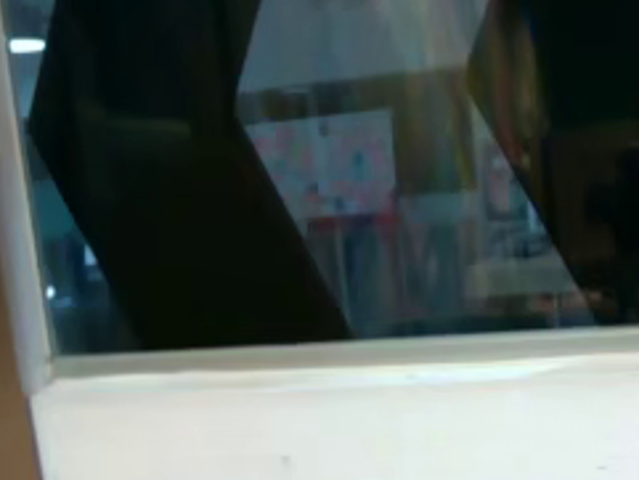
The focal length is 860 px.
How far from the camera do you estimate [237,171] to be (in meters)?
0.77

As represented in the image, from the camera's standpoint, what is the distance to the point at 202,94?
0.77 metres

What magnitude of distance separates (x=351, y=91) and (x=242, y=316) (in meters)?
0.22

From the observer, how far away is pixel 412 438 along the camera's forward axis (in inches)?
27.21

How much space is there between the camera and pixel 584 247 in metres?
0.67

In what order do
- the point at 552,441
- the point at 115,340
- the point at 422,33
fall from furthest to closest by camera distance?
the point at 115,340 > the point at 422,33 > the point at 552,441

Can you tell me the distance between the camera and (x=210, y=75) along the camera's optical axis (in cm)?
76.5

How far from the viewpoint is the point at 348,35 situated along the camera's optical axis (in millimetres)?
720

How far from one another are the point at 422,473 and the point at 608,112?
325 millimetres

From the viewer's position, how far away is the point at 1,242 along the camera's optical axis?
789mm

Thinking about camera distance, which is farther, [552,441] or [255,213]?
[255,213]

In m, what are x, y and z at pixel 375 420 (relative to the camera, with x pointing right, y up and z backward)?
(0.047, -0.147, -0.701)

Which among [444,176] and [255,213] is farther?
[255,213]

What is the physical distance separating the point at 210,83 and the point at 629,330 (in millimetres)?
409

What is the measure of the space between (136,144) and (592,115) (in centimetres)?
39.7

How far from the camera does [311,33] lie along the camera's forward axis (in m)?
0.73

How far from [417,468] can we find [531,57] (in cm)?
34.2

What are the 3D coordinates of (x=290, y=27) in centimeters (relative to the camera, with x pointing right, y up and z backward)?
(-2.1, 17.6, -73.6)

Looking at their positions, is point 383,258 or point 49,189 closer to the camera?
point 383,258

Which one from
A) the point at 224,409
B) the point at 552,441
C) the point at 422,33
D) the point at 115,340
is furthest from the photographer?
the point at 115,340

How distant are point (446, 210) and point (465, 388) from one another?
0.15 m

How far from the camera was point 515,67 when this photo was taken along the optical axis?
0.68 metres

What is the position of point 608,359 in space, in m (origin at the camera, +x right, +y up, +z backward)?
(0.221, -0.091, -0.634)
